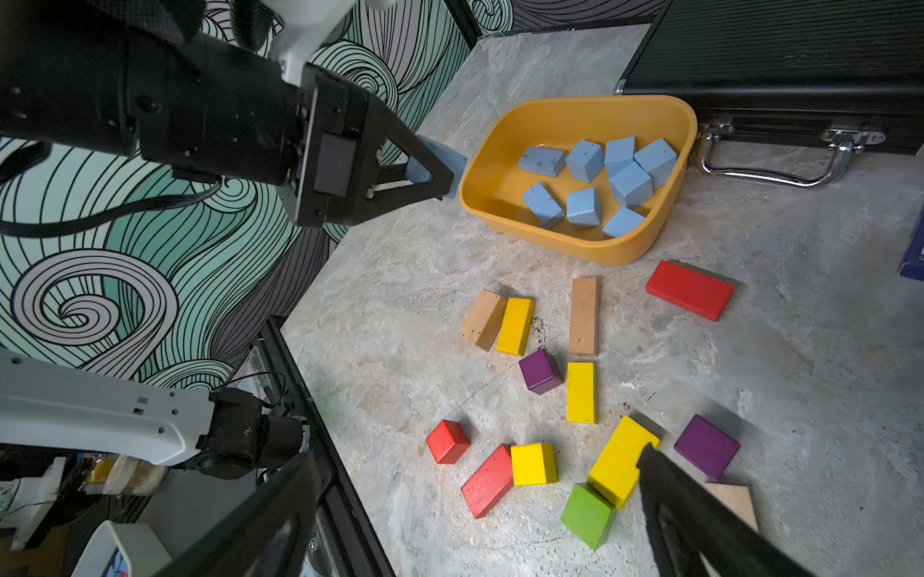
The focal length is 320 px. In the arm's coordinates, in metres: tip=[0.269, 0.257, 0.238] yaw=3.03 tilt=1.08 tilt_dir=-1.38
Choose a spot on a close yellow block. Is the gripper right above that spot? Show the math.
Close yellow block: at (518, 315)
Where the gripper would land: (606, 486)
Error right in the image ≈ -0.061 m
Error up in the image ≈ 0.153 m
Image right, in the arm's axes = (cos(yaw), sin(yaw)) = (cos(3.03), sin(3.03)) = (-0.994, 0.111)
Image up, in the arm's axes = (-sin(yaw), cos(yaw)) = (-0.111, -0.994)
Move = error right × image right + error up × image up = -0.061 × (-0.994, 0.111) + 0.153 × (-0.111, -0.994) = (0.044, -0.159) m
Target = tip + move = (0.269, 0.257) + (0.044, -0.159) = (0.313, 0.098) m
Length of the move = √(0.044² + (-0.159)²) = 0.165 m
Lined up (within 0.02 m)? 0.165 ≥ 0.02, so no
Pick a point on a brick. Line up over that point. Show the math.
Brick: at (685, 287)
Where the gripper would land: (606, 486)
Error right in the image ≈ 0.096 m
Error up in the image ≈ 0.142 m
Image right, in the arm's axes = (cos(yaw), sin(yaw)) = (cos(3.03), sin(3.03)) = (-0.994, 0.111)
Image up, in the arm's axes = (-sin(yaw), cos(yaw)) = (-0.111, -0.994)
Move = error right × image right + error up × image up = 0.096 × (-0.994, 0.111) + 0.142 × (-0.111, -0.994) = (-0.111, -0.130) m
Target = tip + move = (0.269, 0.257) + (-0.111, -0.130) = (0.158, 0.127) m
Length of the move = √((-0.111)² + (-0.130)²) = 0.171 m
Lined up before moving (within 0.02 m)? 0.171 ≥ 0.02, so no
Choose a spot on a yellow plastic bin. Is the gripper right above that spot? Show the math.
Yellow plastic bin: at (556, 123)
Where the gripper would land: (606, 486)
Error right in the image ≈ 0.020 m (measured in the arm's xy plane; from this camera angle, the point appears left of the landing spot)
Error up in the image ≈ 0.376 m
Image right, in the arm's axes = (cos(yaw), sin(yaw)) = (cos(3.03), sin(3.03)) = (-0.994, 0.111)
Image up, in the arm's axes = (-sin(yaw), cos(yaw)) = (-0.111, -0.994)
Move = error right × image right + error up × image up = 0.020 × (-0.994, 0.111) + 0.376 × (-0.111, -0.994) = (-0.062, -0.372) m
Target = tip + move = (0.269, 0.257) + (-0.062, -0.372) = (0.207, -0.115) m
Length of the move = √((-0.062)² + (-0.372)²) = 0.377 m
Lined up (within 0.02 m)? 0.377 ≥ 0.02, so no
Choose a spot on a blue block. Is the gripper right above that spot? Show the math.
Blue block: at (585, 159)
Where the gripper would land: (606, 486)
Error right in the image ≈ 0.042 m (measured in the arm's xy plane; from this camera angle, the point appears left of the landing spot)
Error up in the image ≈ 0.304 m
Image right, in the arm's axes = (cos(yaw), sin(yaw)) = (cos(3.03), sin(3.03)) = (-0.994, 0.111)
Image up, in the arm's axes = (-sin(yaw), cos(yaw)) = (-0.111, -0.994)
Move = error right × image right + error up × image up = 0.042 × (-0.994, 0.111) + 0.304 × (-0.111, -0.994) = (-0.075, -0.298) m
Target = tip + move = (0.269, 0.257) + (-0.075, -0.298) = (0.194, -0.041) m
Length of the move = √((-0.075)² + (-0.298)²) = 0.307 m
Lined up (within 0.02 m)? 0.307 ≥ 0.02, so no
